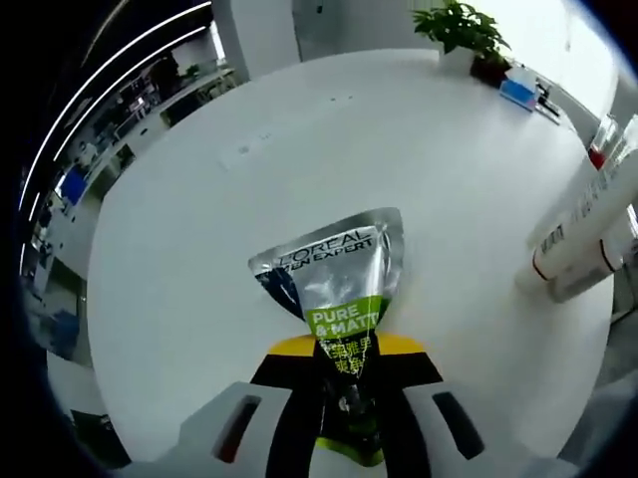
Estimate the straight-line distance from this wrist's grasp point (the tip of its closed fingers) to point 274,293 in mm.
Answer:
45

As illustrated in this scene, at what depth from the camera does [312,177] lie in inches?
8.93

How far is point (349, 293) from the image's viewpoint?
0.369 ft

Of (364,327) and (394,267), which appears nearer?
(364,327)

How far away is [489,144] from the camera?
24.8 cm

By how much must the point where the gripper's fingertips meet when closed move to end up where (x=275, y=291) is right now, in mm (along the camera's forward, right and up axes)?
(6, -39, 21)

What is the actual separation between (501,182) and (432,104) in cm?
23.3

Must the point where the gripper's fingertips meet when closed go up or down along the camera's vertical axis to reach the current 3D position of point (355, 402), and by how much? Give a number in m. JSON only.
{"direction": "down", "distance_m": 0.026}

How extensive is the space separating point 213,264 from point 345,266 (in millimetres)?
143

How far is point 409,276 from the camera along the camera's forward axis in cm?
16.1

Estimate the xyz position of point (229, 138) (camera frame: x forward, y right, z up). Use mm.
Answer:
(313, -202, 196)

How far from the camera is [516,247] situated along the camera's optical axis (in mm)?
161

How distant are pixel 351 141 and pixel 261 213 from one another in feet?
0.496

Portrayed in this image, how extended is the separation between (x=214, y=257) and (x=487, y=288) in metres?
0.259

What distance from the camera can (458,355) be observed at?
4.92 inches

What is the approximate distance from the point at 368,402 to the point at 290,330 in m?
0.085

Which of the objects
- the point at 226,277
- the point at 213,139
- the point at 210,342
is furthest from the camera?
the point at 213,139

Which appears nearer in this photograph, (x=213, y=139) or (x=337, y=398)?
(x=337, y=398)

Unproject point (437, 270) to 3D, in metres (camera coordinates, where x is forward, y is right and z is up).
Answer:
(0.161, 0.080, -0.020)

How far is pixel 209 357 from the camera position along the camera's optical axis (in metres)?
0.138

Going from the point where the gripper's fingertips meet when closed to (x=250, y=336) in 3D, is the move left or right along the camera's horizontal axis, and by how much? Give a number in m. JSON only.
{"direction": "left", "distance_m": 0.069}

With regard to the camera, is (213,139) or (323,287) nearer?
(323,287)

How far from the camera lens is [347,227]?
0.139 m

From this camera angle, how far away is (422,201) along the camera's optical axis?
197 millimetres

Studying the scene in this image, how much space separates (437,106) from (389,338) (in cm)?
42.3

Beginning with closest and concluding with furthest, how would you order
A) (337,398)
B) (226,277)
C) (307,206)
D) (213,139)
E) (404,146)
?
(337,398)
(226,277)
(307,206)
(404,146)
(213,139)

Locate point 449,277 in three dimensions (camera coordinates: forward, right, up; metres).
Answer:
(0.157, 0.090, -0.026)
